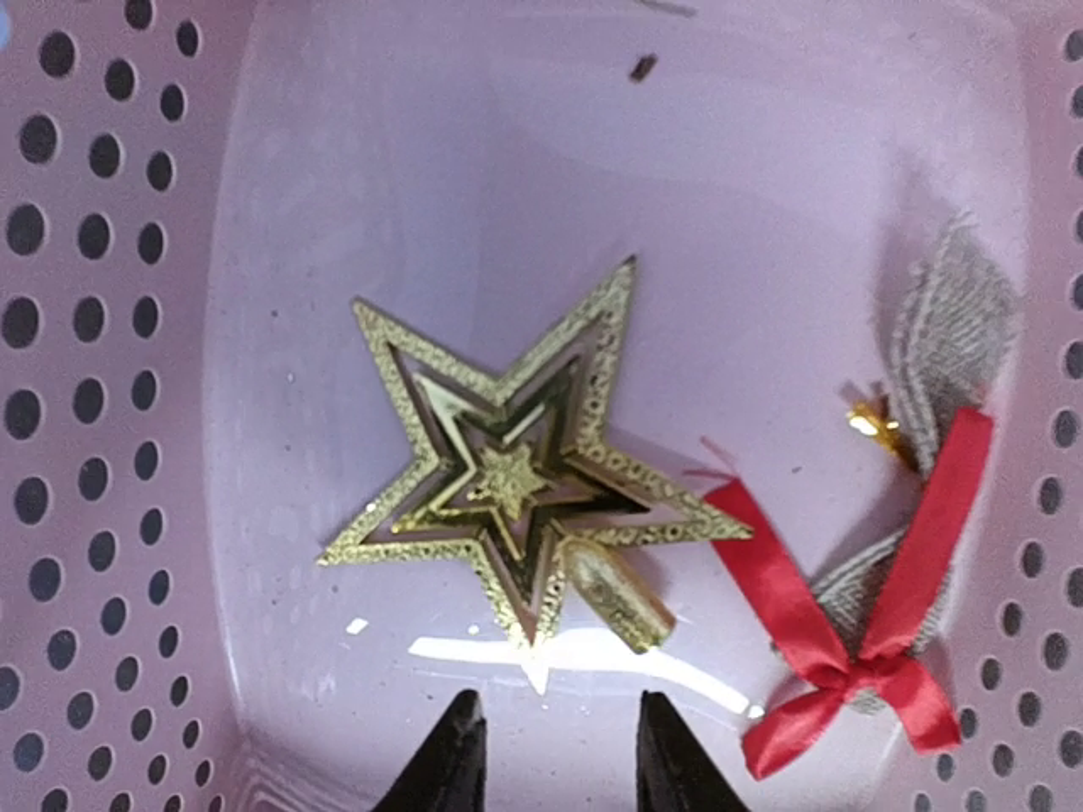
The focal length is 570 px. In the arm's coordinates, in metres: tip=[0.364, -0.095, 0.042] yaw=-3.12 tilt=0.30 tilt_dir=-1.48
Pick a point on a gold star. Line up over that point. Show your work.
Gold star: at (513, 477)
Going straight down, the gripper lands at: (564, 643)
Offset right in the image: about -0.010 m
Offset up in the image: about 0.038 m
Image right, in the arm's axes = (cos(yaw), sin(yaw)) = (cos(-3.12), sin(-3.12)) = (-1.000, -0.022)
Image up, in the arm's axes = (-sin(yaw), cos(yaw)) = (0.022, -1.000)
Move = offset right * image right + offset up * image up = -0.010 * (-1.000, -0.022) + 0.038 * (0.022, -1.000) = (0.011, -0.038) m
Target = tip + move = (0.364, -0.095) + (0.011, -0.038) = (0.375, -0.133) m
Distance to move = sqrt(0.011^2 + (-0.038)^2) = 0.040 m
Lined up before moving (within 0.02 m)? 0.040 >= 0.02, so no
